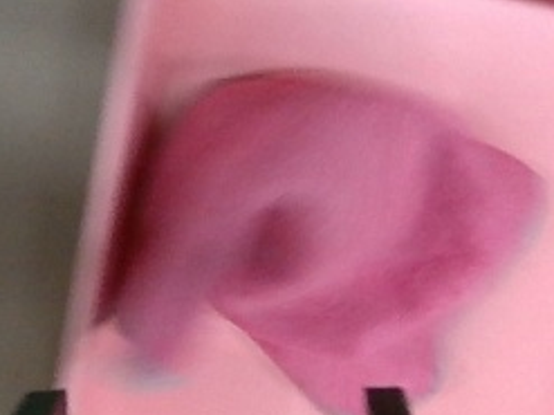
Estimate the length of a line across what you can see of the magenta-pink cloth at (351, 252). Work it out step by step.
True size ≈ 15.9 cm
Endpoints: (138, 194), (484, 288)
Size in pixels = √((484 - 138)² + (288 - 194)²) = 359 px
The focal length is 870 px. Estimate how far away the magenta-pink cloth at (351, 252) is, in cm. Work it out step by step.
Depth = focal length × true size / size in pixels = 870 × 15.9 / 359 = 38.5 cm
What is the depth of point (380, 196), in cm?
36.5
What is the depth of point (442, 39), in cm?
37.2
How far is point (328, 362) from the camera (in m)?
0.39
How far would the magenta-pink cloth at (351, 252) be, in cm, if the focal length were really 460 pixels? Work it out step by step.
Depth = focal length × true size / size in pixels = 460 × 15.9 / 359 = 20.4 cm
